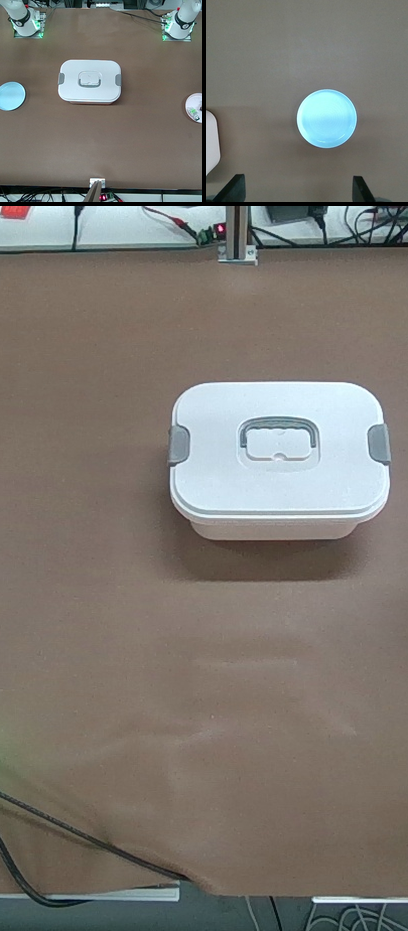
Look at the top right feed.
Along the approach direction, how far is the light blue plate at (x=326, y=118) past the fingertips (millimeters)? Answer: roughly 417 millimeters
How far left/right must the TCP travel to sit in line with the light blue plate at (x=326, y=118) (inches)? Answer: right: 2 inches
